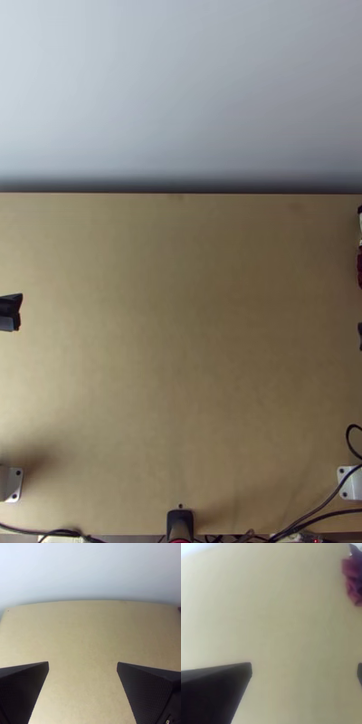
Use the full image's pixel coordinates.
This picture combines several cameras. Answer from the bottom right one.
the spot at pixel <247, 600> to the spot at pixel <229, 685> straight line (inches) = 11
the spot at pixel <247, 600> camera distance (inches) = 14
the spot at pixel <219, 617> vs the spot at pixel <215, 579> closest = spot at pixel <219, 617>
further back: the spot at pixel <268, 577> or the spot at pixel <229, 685> = spot at pixel <268, 577>
the spot at pixel <286, 602> observed depth (inches) = 13
direct distance the spot at pixel <215, 579>–the spot at pixel <286, 602> (inches) = 9
